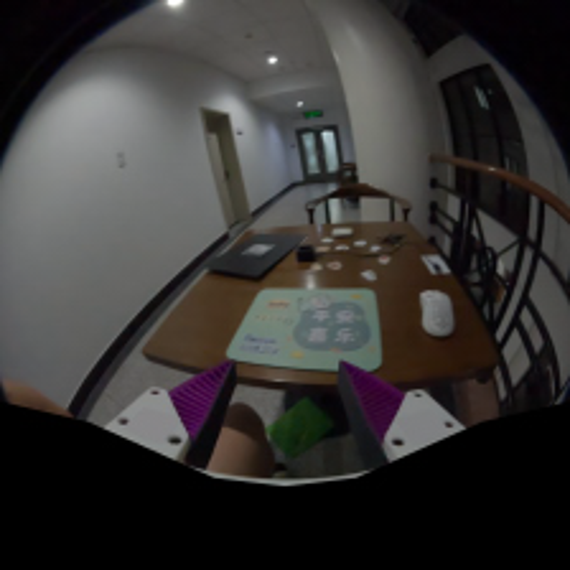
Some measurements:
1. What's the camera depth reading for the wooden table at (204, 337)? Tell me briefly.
Estimated at 422 mm.
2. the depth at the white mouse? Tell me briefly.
Roughly 327 mm.
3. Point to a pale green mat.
(311, 324)
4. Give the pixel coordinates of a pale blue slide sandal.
I can't tell, because I don't see any pale blue slide sandal.
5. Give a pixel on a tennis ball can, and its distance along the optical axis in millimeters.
No tennis ball can in view, so I can't say.
